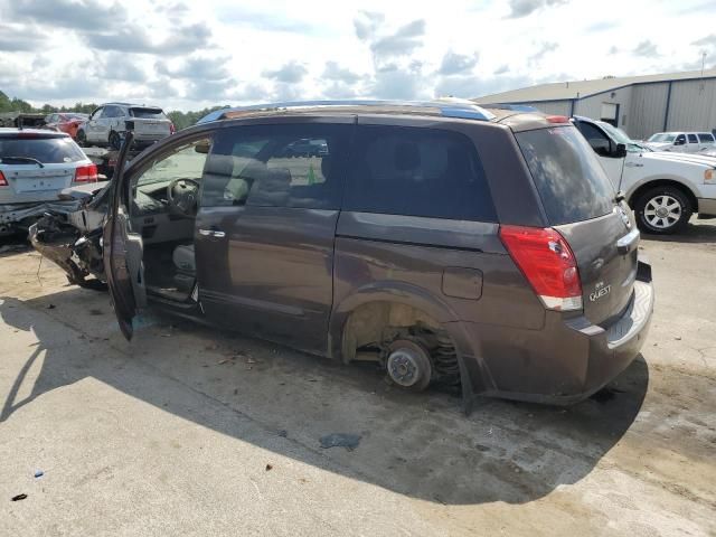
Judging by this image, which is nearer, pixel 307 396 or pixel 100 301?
pixel 307 396

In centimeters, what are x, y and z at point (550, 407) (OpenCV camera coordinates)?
(119, 86, 355)

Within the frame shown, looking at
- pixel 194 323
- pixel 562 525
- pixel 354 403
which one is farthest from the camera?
pixel 194 323

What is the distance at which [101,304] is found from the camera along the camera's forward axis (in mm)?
5703

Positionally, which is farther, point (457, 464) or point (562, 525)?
point (457, 464)

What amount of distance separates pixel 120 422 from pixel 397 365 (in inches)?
68.2

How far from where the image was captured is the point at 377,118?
3.58 metres

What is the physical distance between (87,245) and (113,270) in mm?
958

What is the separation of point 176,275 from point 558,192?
330 cm

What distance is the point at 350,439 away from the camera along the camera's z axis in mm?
3258

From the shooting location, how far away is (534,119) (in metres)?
3.54

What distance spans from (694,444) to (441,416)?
1.39 metres

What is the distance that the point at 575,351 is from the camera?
118 inches

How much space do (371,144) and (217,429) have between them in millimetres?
1954

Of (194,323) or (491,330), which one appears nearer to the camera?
(491,330)

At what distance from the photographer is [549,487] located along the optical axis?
2.82 metres

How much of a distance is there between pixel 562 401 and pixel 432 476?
0.84 metres

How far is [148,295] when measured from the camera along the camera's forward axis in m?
4.82

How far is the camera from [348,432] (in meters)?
3.33

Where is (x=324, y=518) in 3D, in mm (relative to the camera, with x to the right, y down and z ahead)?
(-150, 1139, 2613)

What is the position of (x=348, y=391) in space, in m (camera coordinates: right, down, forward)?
(-0.06, 0.82, 3.83)

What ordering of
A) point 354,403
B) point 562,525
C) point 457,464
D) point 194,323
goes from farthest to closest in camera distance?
point 194,323, point 354,403, point 457,464, point 562,525

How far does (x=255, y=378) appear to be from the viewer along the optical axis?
13.2ft
